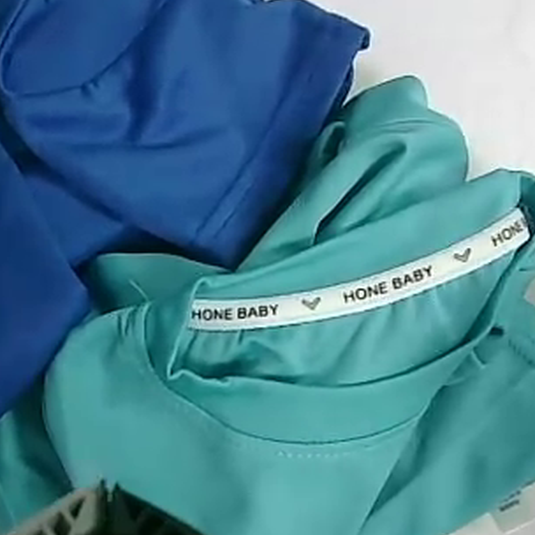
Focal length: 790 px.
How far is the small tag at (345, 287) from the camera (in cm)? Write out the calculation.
Physical size ≈ 10.8 cm
Edge pixels: (195, 330), (529, 236)
Size in pixels = √((529 − 195)² + (330 − 236)²) = 347 px
Depth = focal length × physical size / size in pixels = 790 × 10.8 / 347 = 24.6 cm
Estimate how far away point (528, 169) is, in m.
0.291
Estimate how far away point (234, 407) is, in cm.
25.3
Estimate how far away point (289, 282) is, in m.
0.248
